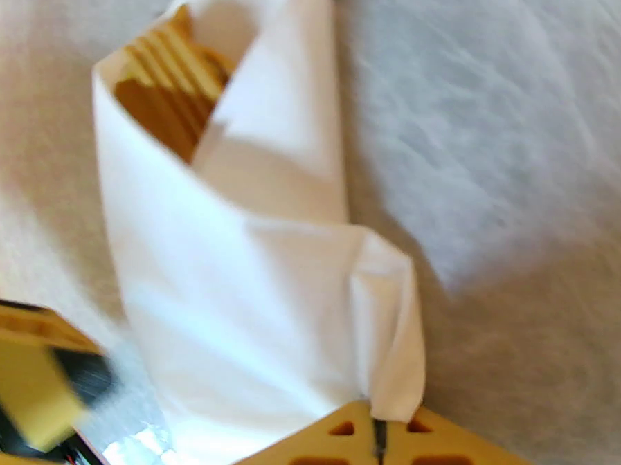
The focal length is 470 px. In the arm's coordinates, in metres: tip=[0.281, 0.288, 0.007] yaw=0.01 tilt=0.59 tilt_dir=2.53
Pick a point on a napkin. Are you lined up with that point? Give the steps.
Napkin: at (233, 279)
Going straight down, the gripper lands at: (391, 395)
Gap right in the picture ≈ -0.027 m
Gap up in the picture ≈ 0.028 m
Picture right, in the arm's axes = (cos(yaw), sin(yaw)) = (cos(0.01), sin(0.01)) = (1.000, 0.010)
Picture up, in the arm's axes = (-sin(yaw), cos(yaw)) = (-0.010, 1.000)
Move = gap right × picture right + gap up × picture up = -0.027 × (1.000, 0.010) + 0.028 × (-0.010, 1.000) = (-0.027, 0.028) m
New position = tip + move = (0.281, 0.288) + (-0.027, 0.028) = (0.254, 0.316) m
Distance to move = √((-0.027)² + 0.028²) = 0.039 m
Lined up (within 0.02 m)? 0.039 ≥ 0.02, so no
